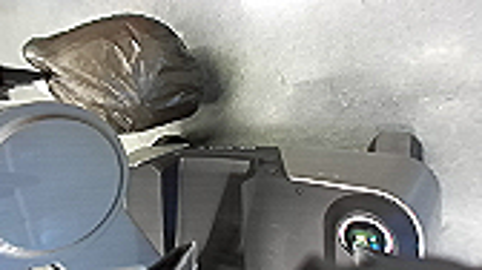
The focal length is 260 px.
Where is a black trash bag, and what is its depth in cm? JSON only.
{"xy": [121, 67], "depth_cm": 50.4}
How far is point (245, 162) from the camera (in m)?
0.454
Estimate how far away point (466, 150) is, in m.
0.445
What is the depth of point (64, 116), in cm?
22.0
